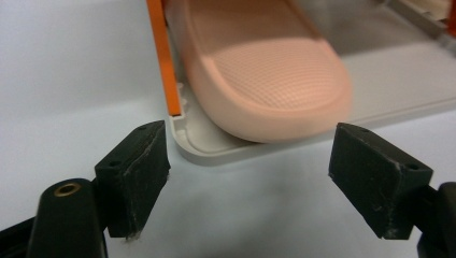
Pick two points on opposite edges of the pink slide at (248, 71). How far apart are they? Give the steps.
Real size ≈ 9.3 cm
Endpoints: (185, 71), (345, 71)
Size in the image = 345 − 185 = 160 px
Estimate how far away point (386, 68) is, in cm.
18.3
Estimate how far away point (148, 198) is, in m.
0.078
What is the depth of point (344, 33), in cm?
20.8
